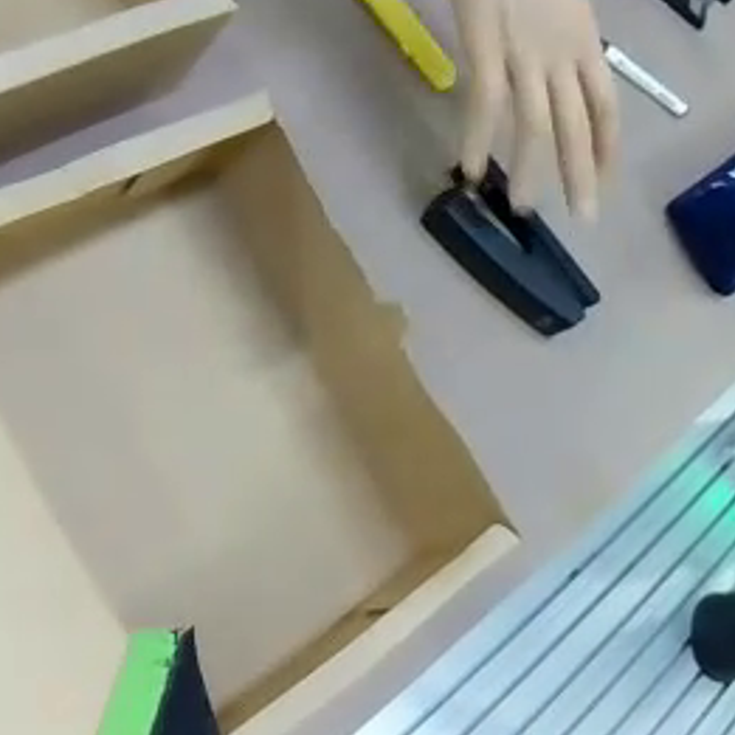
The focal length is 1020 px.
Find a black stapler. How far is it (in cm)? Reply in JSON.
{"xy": [508, 249], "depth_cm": 60.3}
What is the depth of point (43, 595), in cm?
34.3
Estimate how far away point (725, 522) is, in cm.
91.0
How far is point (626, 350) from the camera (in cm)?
67.8
